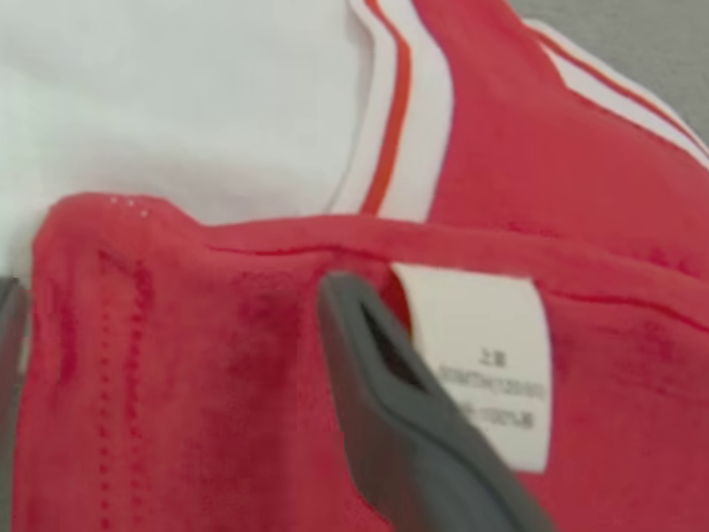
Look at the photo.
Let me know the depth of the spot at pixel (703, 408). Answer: 17.0cm
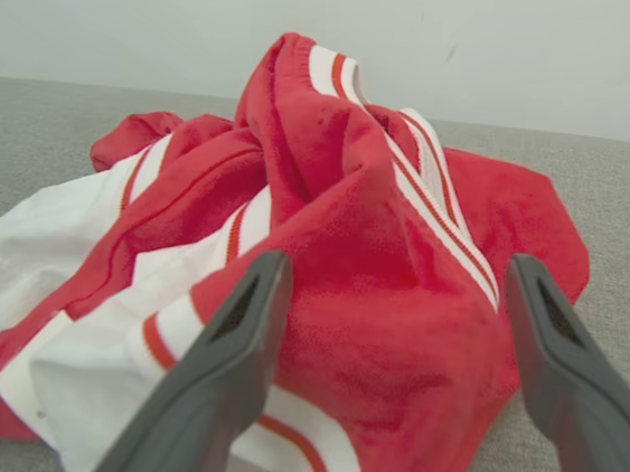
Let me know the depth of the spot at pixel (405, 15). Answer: 55.6cm
